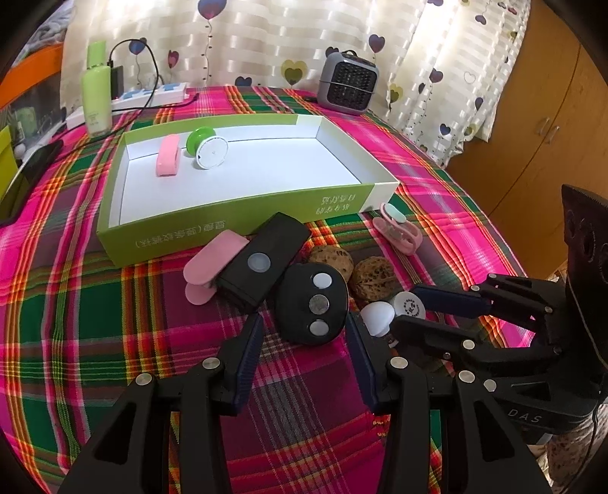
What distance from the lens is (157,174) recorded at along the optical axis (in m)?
0.177

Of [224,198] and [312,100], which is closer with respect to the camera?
[224,198]

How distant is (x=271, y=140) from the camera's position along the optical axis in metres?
0.253

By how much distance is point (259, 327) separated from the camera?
0.350ft

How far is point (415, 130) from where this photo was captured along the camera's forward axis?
76.1 cm

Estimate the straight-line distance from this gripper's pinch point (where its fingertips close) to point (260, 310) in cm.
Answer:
2.6

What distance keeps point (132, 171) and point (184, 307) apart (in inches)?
6.31

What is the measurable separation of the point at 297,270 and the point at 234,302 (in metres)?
0.039

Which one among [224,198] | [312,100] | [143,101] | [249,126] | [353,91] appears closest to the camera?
[224,198]

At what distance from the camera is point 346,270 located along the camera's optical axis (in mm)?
140

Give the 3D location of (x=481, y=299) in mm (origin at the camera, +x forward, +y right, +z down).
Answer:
(120, 117, 27)

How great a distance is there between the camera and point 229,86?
15.81 inches

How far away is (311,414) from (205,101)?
460 mm

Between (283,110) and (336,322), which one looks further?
(283,110)

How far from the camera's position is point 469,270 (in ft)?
0.679

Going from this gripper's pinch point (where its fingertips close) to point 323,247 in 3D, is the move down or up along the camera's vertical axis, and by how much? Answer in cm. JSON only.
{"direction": "up", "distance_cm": 4.2}

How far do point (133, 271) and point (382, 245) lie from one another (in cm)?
19.1

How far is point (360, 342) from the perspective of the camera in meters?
0.090

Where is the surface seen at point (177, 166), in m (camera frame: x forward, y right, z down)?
(0.182, -0.118, -0.086)

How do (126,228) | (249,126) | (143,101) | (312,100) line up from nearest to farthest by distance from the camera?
(126,228) < (249,126) < (143,101) < (312,100)

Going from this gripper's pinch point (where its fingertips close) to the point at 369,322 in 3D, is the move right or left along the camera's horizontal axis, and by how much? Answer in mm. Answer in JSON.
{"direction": "right", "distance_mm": 38}

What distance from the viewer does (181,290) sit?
0.126m

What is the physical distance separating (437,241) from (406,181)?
10.2 cm

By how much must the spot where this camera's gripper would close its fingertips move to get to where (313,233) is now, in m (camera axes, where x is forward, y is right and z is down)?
(0.049, 0.007, -0.054)

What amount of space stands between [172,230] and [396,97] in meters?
0.784

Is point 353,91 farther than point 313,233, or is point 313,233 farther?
point 353,91

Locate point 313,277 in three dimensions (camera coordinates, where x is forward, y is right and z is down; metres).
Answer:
(0.124, 0.005, 0.010)
